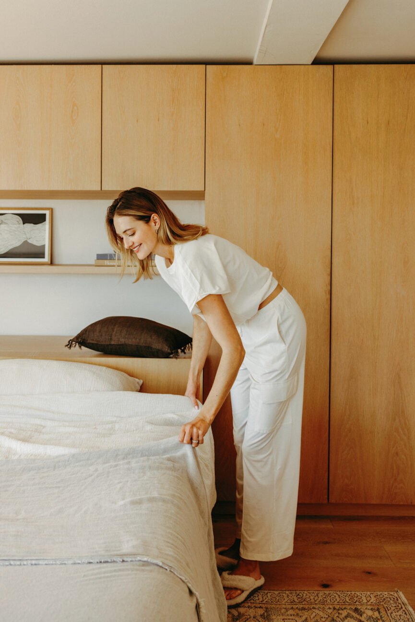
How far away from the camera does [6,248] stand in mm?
2857

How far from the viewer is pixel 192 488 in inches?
56.1

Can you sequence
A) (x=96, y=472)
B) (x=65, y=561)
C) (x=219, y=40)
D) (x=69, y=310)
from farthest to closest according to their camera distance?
(x=69, y=310) > (x=219, y=40) > (x=96, y=472) > (x=65, y=561)

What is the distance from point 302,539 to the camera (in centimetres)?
234

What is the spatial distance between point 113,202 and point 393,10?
142 cm

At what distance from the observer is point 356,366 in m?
2.54

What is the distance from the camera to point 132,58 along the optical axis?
2.53 metres

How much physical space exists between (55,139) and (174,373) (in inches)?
51.6

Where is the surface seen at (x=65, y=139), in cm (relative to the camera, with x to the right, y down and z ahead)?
(-71, -86, 252)

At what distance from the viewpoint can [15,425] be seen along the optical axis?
1.67 m

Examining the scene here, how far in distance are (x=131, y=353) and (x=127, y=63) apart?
4.89 feet

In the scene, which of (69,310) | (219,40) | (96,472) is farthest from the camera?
(69,310)

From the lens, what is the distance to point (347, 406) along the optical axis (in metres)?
2.55

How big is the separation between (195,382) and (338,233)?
3.58 ft

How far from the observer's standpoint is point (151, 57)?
2508mm

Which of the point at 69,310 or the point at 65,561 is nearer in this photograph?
the point at 65,561

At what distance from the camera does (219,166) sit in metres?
2.50

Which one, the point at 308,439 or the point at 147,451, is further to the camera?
the point at 308,439

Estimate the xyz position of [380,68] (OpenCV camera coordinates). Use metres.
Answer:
(0.85, -1.19, 2.47)

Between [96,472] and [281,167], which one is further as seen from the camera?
[281,167]

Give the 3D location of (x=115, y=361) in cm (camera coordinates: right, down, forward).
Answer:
(-44, 24, 240)

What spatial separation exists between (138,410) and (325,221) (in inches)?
53.3

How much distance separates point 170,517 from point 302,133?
6.52 feet
